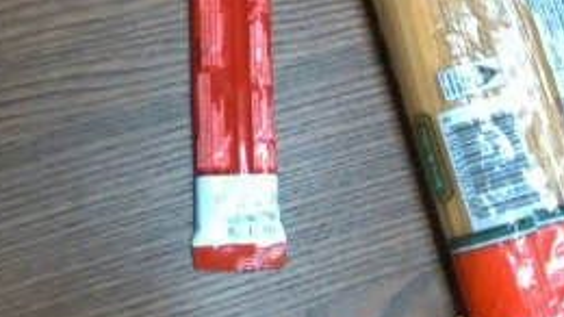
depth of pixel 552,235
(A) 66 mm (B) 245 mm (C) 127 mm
B

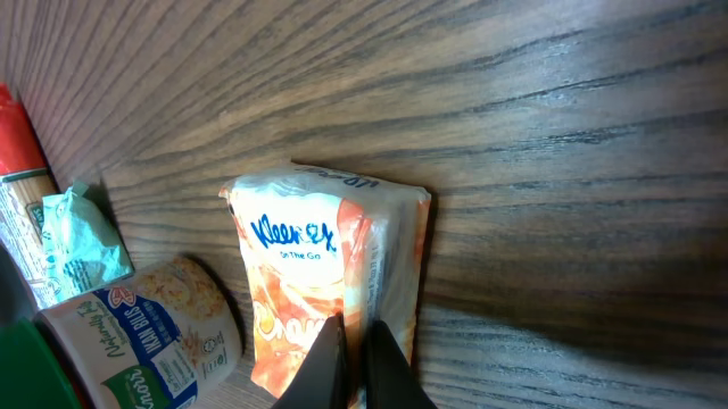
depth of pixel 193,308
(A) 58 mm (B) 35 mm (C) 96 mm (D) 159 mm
D

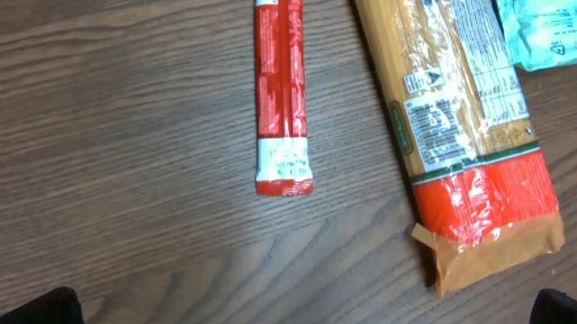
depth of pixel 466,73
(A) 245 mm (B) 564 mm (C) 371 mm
A

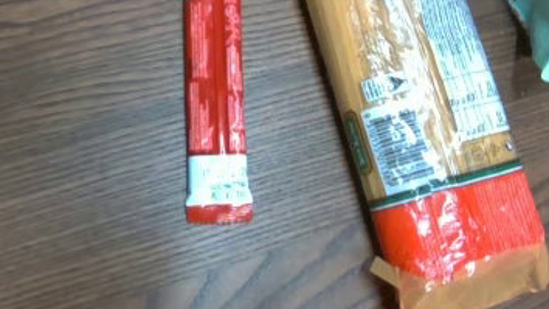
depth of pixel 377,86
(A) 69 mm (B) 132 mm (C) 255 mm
C

